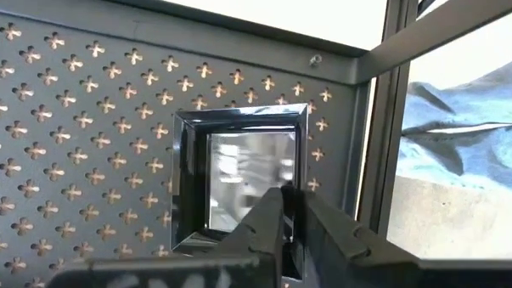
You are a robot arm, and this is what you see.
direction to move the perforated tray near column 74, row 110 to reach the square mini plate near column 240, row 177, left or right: right
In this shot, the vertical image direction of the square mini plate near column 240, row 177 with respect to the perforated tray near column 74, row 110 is down.
